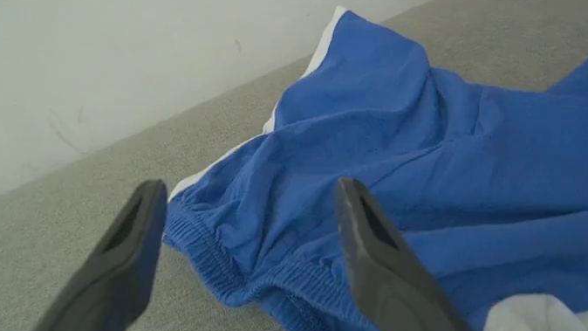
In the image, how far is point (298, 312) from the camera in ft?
0.603

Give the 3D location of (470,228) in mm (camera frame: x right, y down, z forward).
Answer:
(75, 27, 191)

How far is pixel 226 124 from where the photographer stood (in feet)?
1.255

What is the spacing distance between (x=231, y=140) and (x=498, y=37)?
24.2 centimetres

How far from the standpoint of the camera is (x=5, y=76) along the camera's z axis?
462mm

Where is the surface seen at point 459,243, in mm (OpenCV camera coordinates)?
(68, 32, 186)

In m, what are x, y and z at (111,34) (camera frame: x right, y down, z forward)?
(-0.220, -0.156, 0.487)

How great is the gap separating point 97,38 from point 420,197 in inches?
17.07

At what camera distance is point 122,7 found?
47.5 centimetres

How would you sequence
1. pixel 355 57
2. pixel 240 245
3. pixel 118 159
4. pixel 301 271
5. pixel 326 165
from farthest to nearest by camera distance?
1. pixel 118 159
2. pixel 355 57
3. pixel 326 165
4. pixel 240 245
5. pixel 301 271

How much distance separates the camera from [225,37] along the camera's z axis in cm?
55.1

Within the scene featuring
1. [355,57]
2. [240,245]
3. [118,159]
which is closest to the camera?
[240,245]

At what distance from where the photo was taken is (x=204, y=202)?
24.3 cm

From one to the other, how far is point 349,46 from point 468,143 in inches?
6.00

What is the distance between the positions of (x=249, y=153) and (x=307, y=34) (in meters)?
0.381

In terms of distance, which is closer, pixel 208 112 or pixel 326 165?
pixel 326 165

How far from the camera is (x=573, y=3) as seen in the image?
37.7 cm

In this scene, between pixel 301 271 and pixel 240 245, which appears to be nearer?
pixel 301 271

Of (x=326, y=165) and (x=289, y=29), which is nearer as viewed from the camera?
(x=326, y=165)

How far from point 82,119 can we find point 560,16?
53.3cm

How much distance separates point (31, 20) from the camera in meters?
0.442

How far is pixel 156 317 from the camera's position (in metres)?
0.237

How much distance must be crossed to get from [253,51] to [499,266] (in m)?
0.462
